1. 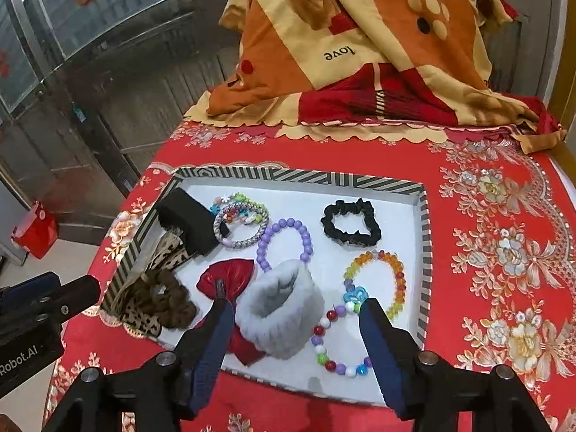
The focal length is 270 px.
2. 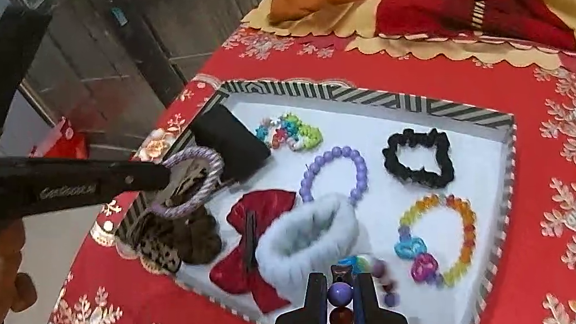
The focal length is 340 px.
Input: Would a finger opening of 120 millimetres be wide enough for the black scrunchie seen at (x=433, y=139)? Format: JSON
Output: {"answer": true}
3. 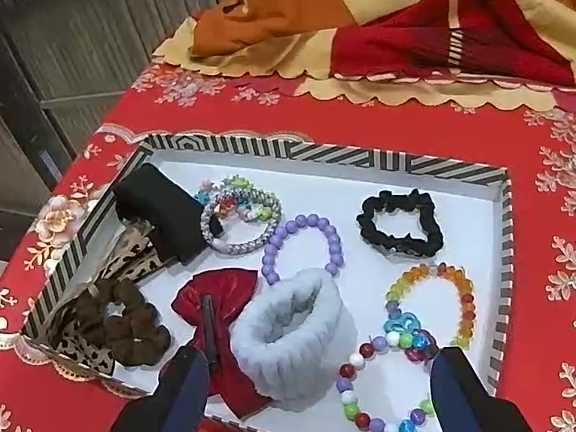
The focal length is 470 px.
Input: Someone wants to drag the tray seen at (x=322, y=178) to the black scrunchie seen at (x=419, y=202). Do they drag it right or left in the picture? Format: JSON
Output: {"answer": "right"}
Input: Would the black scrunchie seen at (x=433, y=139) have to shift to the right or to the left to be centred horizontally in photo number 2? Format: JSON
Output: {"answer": "left"}
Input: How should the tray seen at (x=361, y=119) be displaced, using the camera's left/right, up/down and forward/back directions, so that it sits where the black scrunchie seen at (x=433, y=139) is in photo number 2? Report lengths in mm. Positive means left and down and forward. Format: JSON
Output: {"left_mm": -61, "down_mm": 27, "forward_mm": -46}
